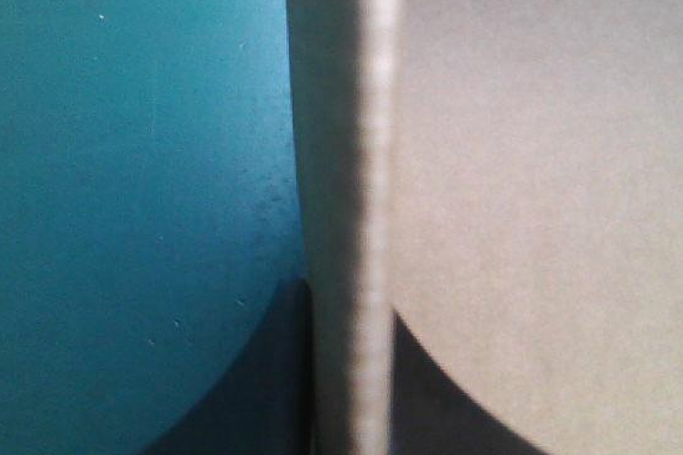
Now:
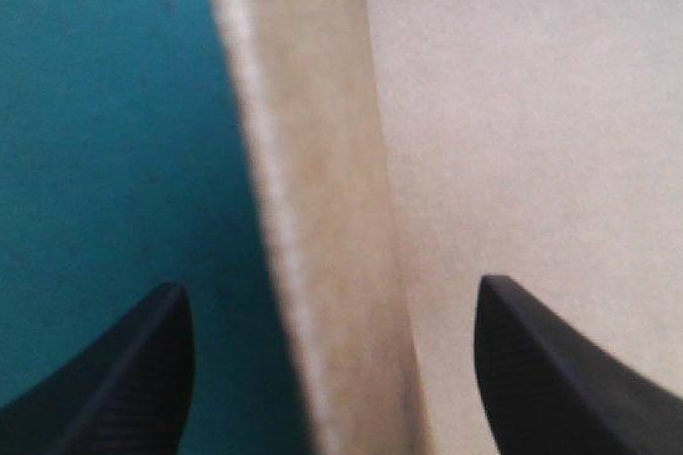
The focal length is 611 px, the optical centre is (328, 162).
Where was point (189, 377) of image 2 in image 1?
on the gripper
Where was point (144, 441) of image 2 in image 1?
on the gripper
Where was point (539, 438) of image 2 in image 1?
on the gripper
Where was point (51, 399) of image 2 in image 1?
on the gripper
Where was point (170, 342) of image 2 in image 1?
on the gripper
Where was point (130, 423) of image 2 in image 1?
on the gripper
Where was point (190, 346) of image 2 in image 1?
on the gripper
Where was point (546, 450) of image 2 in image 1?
on the gripper
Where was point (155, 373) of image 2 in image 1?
on the gripper
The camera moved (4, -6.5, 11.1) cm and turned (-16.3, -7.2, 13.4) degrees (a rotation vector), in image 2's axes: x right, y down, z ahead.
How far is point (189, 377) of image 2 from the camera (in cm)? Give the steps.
Match in image 1: it moves with the camera, so can't triangulate
Depth ≈ 11.7 cm
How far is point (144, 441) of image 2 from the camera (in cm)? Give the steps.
Match in image 1: it moves with the camera, so can't triangulate
Depth ≈ 9.4 cm
